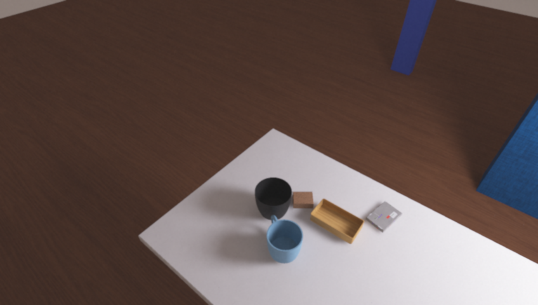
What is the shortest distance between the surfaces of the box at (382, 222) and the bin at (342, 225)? Around 27mm.
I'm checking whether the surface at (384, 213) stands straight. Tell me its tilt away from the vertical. Around 90 deg.
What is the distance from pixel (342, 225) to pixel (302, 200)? Around 135mm.
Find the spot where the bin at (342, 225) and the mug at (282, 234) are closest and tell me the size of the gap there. Around 81mm.
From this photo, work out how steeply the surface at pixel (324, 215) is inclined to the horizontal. Around 0 deg.
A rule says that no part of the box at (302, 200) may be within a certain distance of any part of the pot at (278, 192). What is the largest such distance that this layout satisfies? Around 14mm.
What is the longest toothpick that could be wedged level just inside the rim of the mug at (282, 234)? Around 89mm.
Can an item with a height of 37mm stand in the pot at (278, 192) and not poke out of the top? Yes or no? Yes.
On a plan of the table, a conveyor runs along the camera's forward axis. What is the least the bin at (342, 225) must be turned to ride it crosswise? Around 37 deg.
